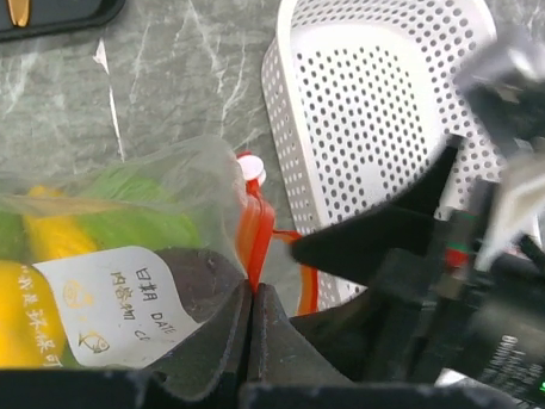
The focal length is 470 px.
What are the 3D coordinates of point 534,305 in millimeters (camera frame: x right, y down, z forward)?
(99, 38, 172)

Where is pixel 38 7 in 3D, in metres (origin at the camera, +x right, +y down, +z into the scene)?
(-0.171, -0.143, 0.350)

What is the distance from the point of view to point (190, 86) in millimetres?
398

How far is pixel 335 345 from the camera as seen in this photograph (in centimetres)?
15.8

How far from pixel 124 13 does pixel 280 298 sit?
269 millimetres

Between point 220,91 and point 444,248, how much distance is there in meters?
0.294

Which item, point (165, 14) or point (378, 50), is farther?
point (378, 50)

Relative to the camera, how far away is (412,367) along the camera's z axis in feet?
0.576

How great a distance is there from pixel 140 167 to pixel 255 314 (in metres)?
0.278

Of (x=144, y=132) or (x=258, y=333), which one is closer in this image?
(x=258, y=333)

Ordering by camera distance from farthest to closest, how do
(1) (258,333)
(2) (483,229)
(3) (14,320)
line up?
1. (3) (14,320)
2. (2) (483,229)
3. (1) (258,333)

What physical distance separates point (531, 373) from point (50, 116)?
34.1cm

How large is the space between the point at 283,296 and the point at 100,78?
0.235 meters

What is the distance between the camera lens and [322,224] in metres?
0.341

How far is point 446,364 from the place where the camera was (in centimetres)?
17.1

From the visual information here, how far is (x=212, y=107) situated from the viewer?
40.6 cm

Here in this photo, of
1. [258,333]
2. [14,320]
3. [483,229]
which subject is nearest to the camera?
[258,333]

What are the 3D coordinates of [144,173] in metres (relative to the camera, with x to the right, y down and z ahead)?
(-0.098, -0.023, 0.364)

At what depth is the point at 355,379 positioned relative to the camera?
0.160 meters

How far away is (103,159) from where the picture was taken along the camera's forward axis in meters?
0.361

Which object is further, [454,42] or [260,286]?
[454,42]

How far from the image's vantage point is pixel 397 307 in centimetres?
13.8

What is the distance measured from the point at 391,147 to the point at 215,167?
0.200 m
